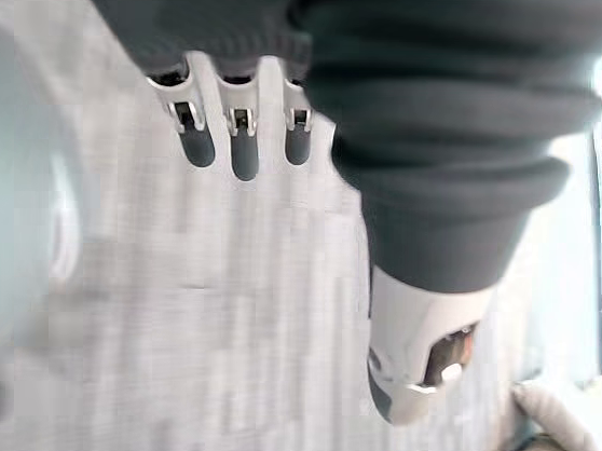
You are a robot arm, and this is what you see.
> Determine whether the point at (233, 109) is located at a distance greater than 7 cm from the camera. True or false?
True
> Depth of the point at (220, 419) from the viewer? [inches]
26.0 in
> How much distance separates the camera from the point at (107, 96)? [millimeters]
566 mm
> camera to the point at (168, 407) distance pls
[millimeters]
599 mm
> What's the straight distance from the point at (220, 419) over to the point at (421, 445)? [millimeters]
744 mm
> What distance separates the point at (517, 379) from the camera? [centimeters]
153.1 cm
